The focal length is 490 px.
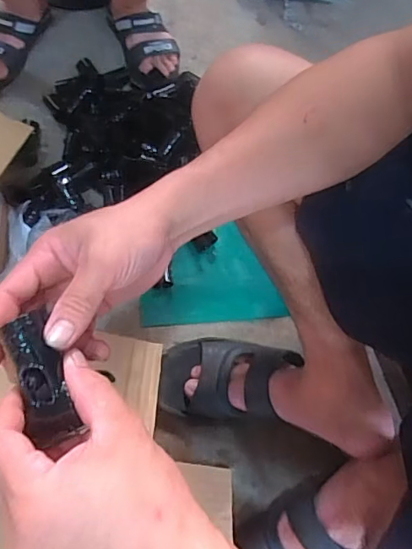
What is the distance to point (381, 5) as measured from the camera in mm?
1129

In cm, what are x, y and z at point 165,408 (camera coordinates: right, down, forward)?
(-5.6, 16.4, 69.4)

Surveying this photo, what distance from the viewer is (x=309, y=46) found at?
41.02 inches

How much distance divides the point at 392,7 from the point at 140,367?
3.485ft

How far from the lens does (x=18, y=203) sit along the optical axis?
0.773 meters

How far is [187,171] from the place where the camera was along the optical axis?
0.381m

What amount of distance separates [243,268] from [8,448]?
54.5cm

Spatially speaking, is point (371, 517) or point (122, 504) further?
point (371, 517)

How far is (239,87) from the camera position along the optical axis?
466mm

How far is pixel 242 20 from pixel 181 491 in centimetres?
101.8

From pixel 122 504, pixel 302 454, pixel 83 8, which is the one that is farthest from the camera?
pixel 83 8

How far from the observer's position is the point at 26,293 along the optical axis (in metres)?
0.346

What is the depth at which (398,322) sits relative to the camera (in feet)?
1.596

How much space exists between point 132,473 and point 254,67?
371 millimetres

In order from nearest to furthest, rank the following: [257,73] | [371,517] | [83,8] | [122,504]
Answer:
1. [122,504]
2. [257,73]
3. [371,517]
4. [83,8]

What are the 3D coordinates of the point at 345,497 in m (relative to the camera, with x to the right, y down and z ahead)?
(0.148, 0.227, 0.599)

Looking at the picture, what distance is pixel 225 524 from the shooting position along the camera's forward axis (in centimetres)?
60.5

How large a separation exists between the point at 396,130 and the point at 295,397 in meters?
0.349

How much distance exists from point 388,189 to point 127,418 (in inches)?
12.27

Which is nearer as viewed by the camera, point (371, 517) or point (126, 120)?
point (371, 517)

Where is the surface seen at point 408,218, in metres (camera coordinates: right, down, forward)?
(0.186, -0.059, 0.468)

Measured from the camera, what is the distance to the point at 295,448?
0.715 meters
